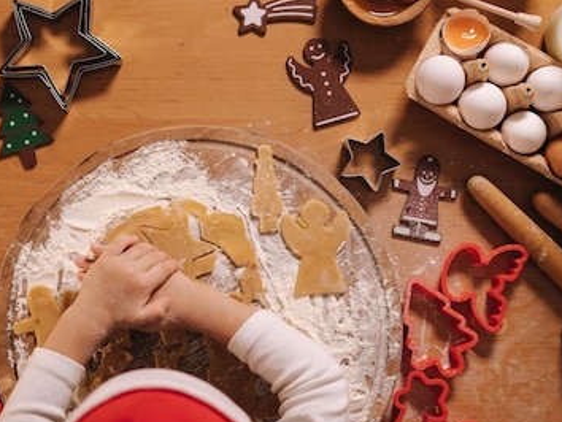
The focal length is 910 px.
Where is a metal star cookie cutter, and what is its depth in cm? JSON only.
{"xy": [76, 64], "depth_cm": 83.8}
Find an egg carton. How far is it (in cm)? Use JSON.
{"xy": [538, 156], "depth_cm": 80.2}
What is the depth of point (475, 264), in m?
0.831
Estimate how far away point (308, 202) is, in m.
0.812
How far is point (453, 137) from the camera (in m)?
0.841
